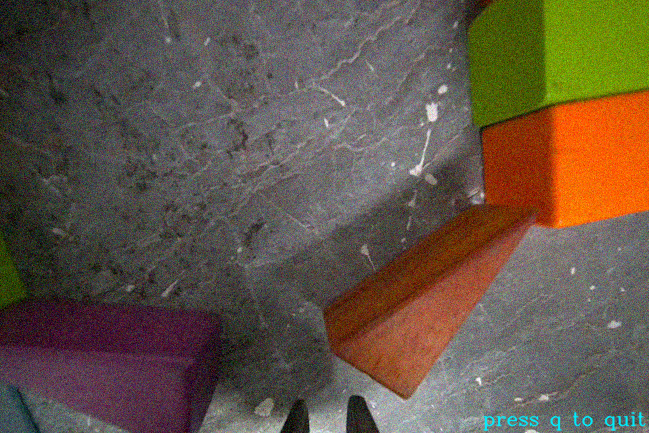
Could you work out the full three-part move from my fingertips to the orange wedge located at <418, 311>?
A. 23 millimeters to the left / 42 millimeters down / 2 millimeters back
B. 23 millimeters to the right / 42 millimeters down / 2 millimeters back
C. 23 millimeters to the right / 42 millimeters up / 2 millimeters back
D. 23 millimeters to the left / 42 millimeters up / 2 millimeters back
C
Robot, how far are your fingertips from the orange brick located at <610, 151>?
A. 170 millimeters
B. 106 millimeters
B
